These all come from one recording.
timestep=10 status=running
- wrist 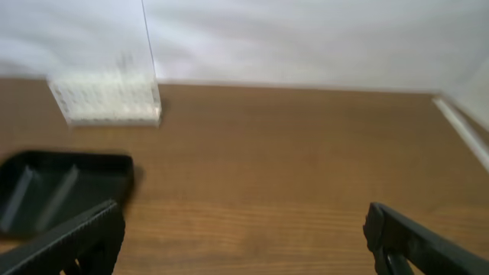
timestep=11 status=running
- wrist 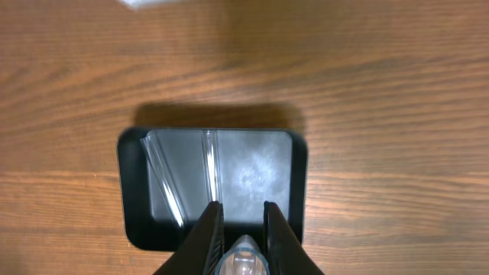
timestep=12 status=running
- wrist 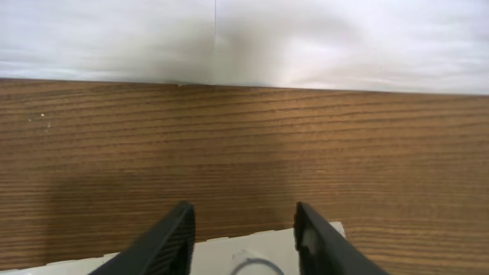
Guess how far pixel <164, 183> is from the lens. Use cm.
approximately 20.2cm
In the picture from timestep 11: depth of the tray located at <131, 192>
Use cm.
approximately 25.9cm
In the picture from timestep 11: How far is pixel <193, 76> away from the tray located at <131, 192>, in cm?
approximately 13.8cm
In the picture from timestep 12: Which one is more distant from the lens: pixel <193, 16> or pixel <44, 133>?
pixel <44, 133>
